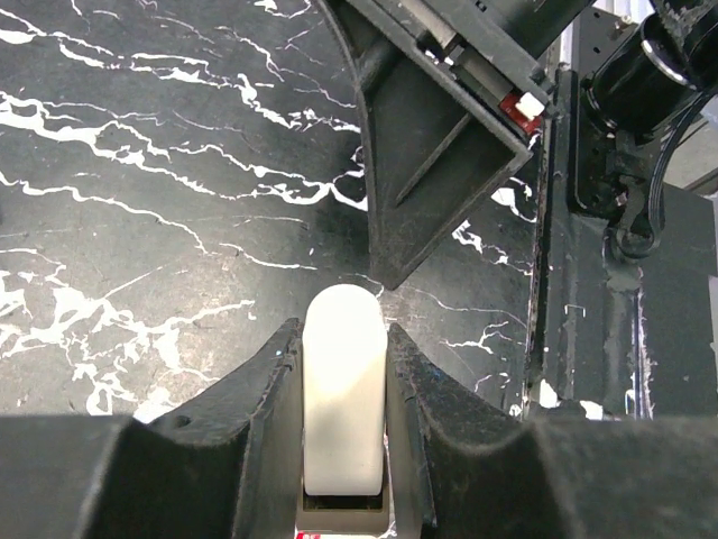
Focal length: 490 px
Input: Between the surface at <349, 410> and the surface at <241, 110>, which is nearer the lens?
Output: the surface at <349, 410>
Input: Between the small stapler at <343, 382> and the surface at <223, 143>, which is nearer the lens?
Output: the small stapler at <343, 382>
Input: Between the surface at <19, 156> and the surface at <472, 38>, which is nearer the lens?
Output: the surface at <472, 38>
